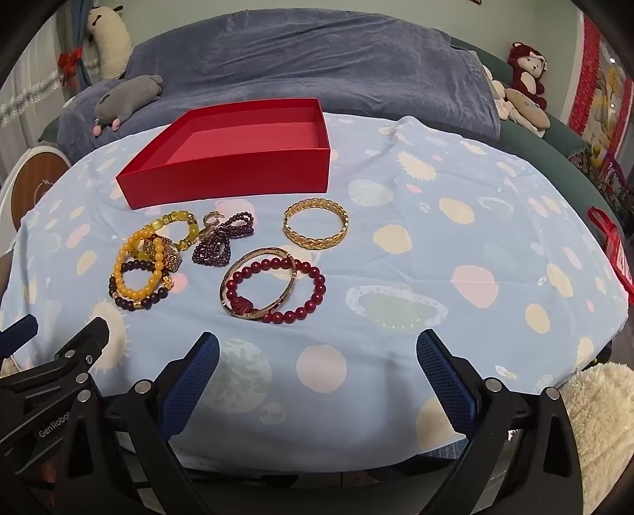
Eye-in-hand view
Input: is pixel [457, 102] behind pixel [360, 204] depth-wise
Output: Yep
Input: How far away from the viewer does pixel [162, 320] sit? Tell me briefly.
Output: That's 14.8 cm.
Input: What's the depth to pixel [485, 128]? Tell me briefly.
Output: I'd say 84.6 cm.
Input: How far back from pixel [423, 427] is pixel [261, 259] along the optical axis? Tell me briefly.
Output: It's 7.6 cm deeper.
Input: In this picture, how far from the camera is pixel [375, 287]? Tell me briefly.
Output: I'd say 17.3 cm.
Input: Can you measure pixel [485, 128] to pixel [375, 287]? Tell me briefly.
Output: approx 123.0 cm
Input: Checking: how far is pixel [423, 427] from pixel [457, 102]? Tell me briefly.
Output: Roughly 132.4 cm.
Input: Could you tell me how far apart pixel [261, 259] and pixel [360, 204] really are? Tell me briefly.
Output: About 11.0 cm, straight-line.
